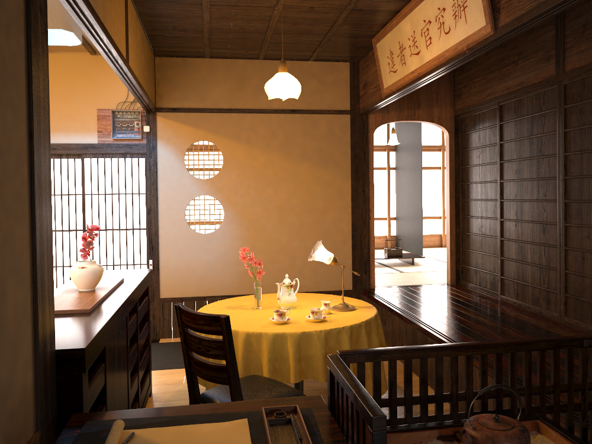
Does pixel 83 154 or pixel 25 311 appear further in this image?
pixel 83 154

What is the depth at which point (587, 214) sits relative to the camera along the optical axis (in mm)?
4041

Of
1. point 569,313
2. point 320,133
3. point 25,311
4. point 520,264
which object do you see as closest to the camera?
point 25,311

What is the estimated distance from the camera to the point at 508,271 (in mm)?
5151

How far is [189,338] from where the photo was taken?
2.74 m

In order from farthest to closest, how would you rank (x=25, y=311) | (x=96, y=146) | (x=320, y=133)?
(x=320, y=133), (x=96, y=146), (x=25, y=311)

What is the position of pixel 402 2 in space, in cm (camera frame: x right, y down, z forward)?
(84, -174, 411)

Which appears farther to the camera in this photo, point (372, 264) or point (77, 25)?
point (372, 264)

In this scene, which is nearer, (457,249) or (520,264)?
(520,264)

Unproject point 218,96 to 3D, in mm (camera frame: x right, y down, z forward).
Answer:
(-850, -1374, 5697)

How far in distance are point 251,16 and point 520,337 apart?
3345mm

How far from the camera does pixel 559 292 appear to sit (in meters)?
4.38

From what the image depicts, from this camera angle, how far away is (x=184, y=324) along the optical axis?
2.77 meters

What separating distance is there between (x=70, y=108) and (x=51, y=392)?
4263 millimetres

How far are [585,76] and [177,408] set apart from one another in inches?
150

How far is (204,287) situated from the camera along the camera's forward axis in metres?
5.77

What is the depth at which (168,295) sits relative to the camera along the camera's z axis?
5.71m

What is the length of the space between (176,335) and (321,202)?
2.17m

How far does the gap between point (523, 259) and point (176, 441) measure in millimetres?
4136

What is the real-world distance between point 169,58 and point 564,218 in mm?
4163

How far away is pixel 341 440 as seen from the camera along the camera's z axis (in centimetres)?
162

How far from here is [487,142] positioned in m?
5.55

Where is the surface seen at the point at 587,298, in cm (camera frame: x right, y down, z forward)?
(226, 59, 408)
